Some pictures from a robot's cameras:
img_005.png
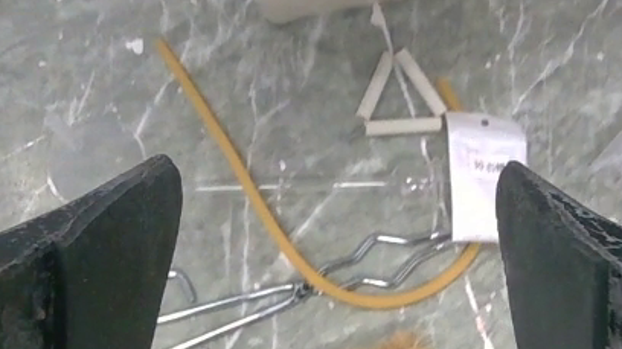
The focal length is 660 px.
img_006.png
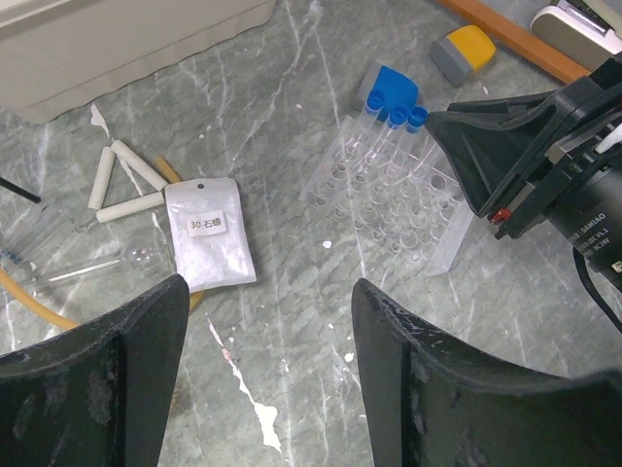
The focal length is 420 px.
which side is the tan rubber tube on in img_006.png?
Left.
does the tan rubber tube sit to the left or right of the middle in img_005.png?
Right.
